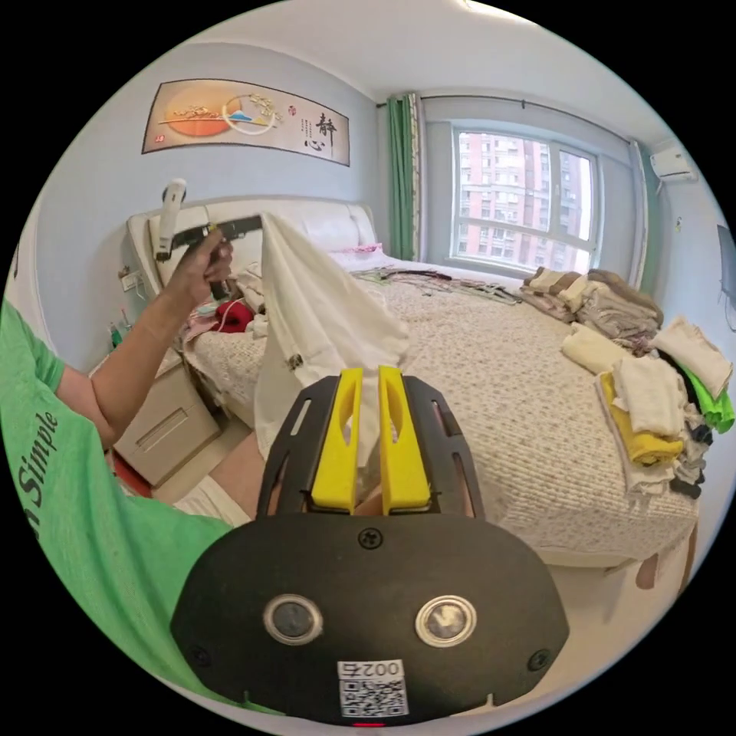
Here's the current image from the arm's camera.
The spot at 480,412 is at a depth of 0.392 meters.
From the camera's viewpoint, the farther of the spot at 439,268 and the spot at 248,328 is the spot at 439,268.
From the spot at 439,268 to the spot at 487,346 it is 1.419 meters.
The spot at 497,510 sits 0.309 meters from the camera.
